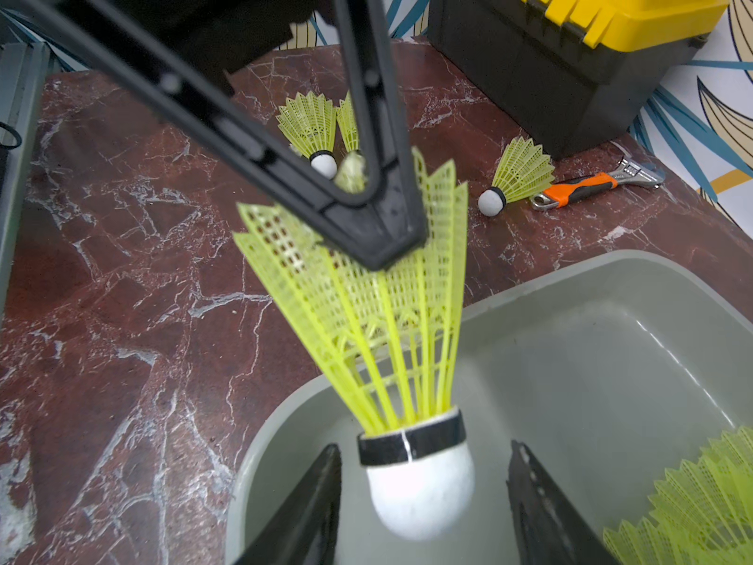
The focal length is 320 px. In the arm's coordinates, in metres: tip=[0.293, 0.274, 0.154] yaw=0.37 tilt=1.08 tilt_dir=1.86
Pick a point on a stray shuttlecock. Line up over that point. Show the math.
Stray shuttlecock: pixel (376, 324)
Going straight down, the gripper lands at: (425, 460)
Error right in the image: about -0.018 m
Error up in the image: about 0.023 m
Image right, in the arm's axes = (cos(yaw), sin(yaw)) = (cos(0.37), sin(0.37)) = (0.932, 0.362)
Image up, in the arm's axes = (-sin(yaw), cos(yaw)) = (-0.362, 0.932)
Move = error right * image right + error up * image up = -0.018 * (0.932, 0.362) + 0.023 * (-0.362, 0.932) = (-0.025, 0.015) m
Target = tip + move = (0.293, 0.274) + (-0.025, 0.015) = (0.268, 0.289) m
Distance to move = sqrt((-0.025)^2 + 0.015^2) = 0.029 m
Lined up before the move (within 0.02 m)? 0.029 >= 0.02, so no
